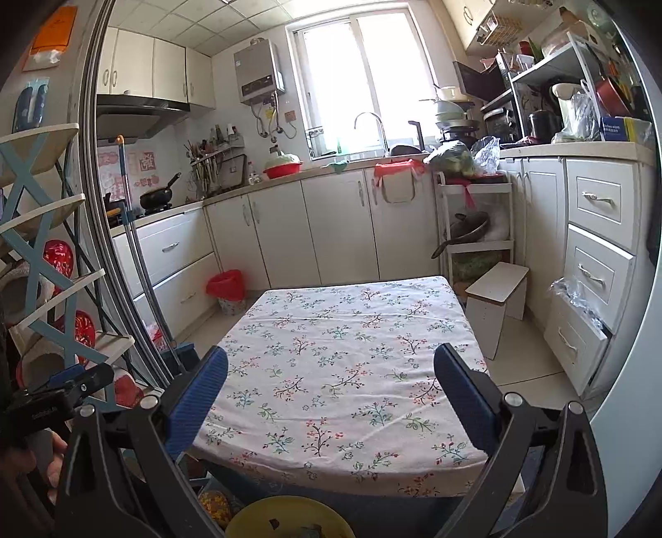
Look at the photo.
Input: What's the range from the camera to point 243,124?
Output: 70.3 inches.
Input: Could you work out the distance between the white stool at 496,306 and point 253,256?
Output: 57.3 inches.
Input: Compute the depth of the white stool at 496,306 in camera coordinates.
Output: 30.1 inches.
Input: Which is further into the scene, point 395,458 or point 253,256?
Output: Point 253,256.
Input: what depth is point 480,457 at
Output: 7.1 inches.
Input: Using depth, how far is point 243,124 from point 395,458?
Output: 91.0 inches.
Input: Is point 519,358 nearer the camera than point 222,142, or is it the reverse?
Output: Point 519,358.
